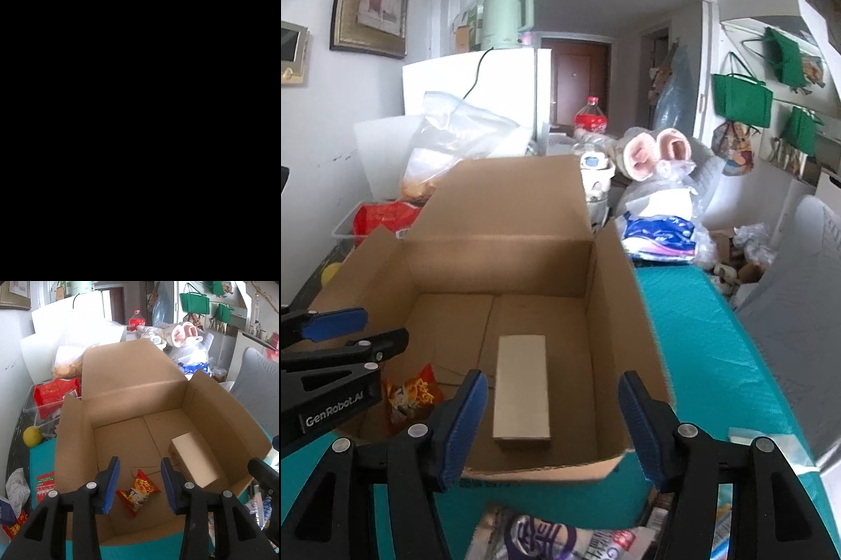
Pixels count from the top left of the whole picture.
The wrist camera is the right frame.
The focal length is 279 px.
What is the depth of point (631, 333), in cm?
18.1
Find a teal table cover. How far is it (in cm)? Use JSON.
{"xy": [703, 337], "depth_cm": 31.2}
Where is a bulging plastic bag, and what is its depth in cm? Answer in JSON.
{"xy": [450, 142], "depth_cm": 41.1}
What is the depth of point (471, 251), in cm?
31.5
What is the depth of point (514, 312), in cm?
33.5
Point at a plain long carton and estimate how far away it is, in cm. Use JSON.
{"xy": [522, 386], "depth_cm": 22.2}
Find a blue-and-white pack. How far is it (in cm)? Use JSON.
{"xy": [657, 235], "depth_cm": 43.2}
